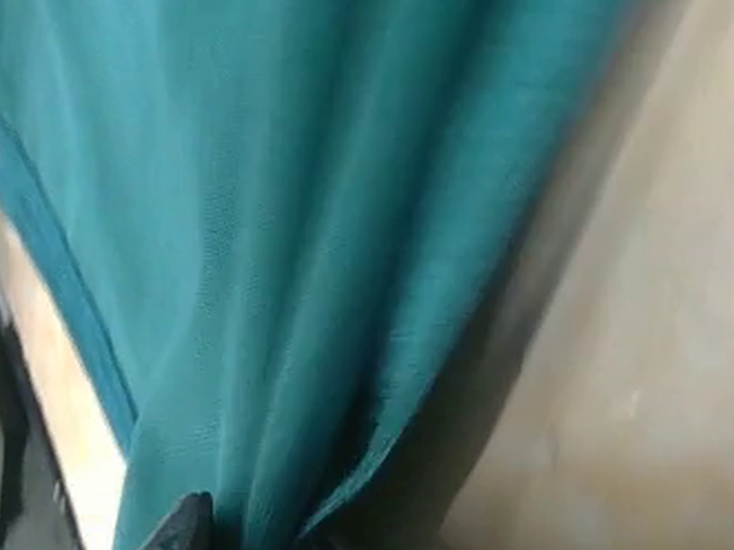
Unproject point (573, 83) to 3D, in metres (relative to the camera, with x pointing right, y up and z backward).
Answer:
(0.019, 0.017, -0.093)

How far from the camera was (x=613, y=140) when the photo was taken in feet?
0.30

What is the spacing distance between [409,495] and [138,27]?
0.391ft

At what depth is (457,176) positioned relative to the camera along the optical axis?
0.10 metres

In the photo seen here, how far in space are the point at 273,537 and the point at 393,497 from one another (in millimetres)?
17

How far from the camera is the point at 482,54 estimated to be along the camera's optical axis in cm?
10.0

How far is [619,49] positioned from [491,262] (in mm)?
24

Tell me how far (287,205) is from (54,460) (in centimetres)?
21.6

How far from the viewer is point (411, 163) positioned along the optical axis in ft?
0.35

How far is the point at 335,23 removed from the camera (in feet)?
0.37

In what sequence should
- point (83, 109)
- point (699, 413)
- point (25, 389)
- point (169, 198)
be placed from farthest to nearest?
point (25, 389)
point (83, 109)
point (169, 198)
point (699, 413)

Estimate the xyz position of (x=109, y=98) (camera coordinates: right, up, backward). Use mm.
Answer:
(-59, 40, -218)

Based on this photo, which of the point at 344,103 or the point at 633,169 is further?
the point at 344,103

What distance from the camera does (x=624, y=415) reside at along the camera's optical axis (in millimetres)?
91

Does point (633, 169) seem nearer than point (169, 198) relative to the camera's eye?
Yes

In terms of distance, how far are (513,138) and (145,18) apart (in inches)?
4.48

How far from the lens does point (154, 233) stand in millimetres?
196

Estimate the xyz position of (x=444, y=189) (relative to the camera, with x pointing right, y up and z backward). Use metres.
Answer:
(0.008, 0.009, -0.105)

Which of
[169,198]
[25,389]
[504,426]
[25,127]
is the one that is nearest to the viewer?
[504,426]

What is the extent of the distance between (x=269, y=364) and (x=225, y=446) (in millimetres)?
16

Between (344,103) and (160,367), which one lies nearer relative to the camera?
(344,103)

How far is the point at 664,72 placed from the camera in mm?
87

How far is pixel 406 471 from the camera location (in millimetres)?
123
